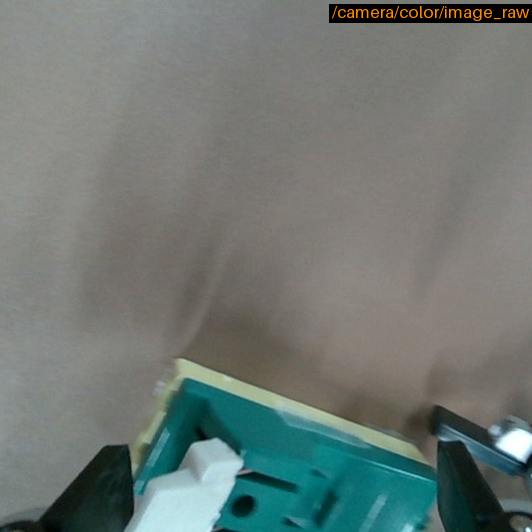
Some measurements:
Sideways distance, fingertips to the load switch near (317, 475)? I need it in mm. Looks like 10 millimeters to the right.
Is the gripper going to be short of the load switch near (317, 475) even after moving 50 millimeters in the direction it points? No.
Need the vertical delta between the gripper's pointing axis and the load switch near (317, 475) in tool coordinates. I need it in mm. Moving 20 millimeters down aligns it.
